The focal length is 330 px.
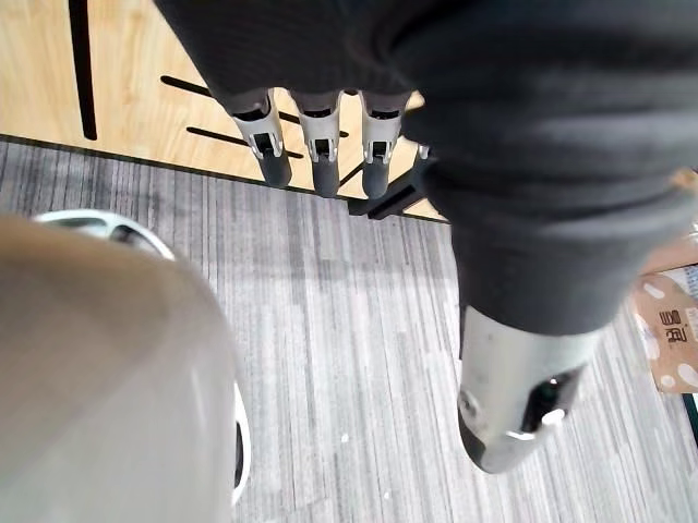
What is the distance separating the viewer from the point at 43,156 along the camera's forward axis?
0.552 metres

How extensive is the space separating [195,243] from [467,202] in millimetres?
658

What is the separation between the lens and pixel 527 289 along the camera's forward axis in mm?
72

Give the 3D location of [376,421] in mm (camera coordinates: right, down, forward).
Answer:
(42, 335, 740)

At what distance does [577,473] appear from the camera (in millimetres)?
1052

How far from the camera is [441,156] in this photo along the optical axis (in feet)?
0.224

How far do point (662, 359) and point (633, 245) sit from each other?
198.1cm

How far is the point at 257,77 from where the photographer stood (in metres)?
0.088

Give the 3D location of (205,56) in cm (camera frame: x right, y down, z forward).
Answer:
(-3.8, -5.4, 8.3)

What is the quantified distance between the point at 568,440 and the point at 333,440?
85.8 cm

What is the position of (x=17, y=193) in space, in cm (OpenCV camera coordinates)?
(-54.1, -12.5, 52.2)

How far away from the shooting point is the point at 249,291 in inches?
26.18

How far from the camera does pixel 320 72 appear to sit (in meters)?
0.084

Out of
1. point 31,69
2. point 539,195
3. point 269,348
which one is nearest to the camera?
point 539,195

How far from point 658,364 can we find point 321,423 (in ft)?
5.470

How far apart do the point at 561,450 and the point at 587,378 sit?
32.5 cm

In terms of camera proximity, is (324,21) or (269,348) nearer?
(324,21)

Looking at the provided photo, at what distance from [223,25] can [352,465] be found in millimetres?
768

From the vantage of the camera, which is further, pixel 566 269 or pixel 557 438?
pixel 557 438

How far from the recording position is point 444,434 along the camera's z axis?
82.9cm

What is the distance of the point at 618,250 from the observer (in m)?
0.062

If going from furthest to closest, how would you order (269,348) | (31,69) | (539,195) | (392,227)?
(392,227) > (269,348) > (31,69) > (539,195)

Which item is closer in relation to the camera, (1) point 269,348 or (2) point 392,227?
(1) point 269,348
